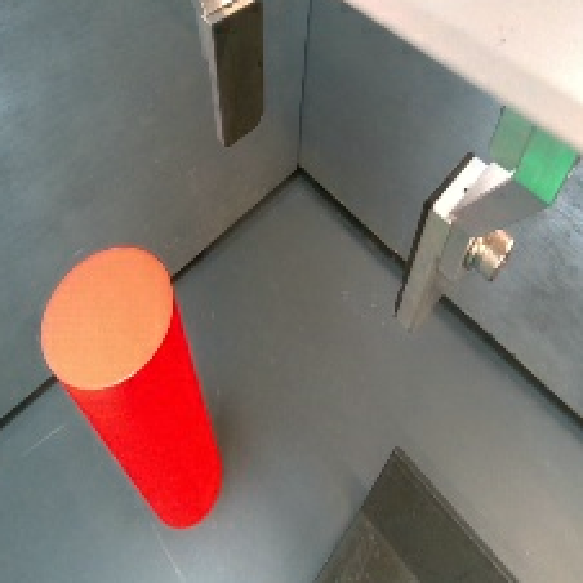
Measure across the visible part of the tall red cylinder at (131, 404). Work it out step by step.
Actual size: about 14.2 cm
Opposite edges: (90, 257), (165, 523)
Size in the image = sqrt((165 - 90)^2 + (523 - 257)^2) = 276 px
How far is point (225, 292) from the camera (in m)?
0.35
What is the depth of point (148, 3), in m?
0.32
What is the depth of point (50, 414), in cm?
29.5
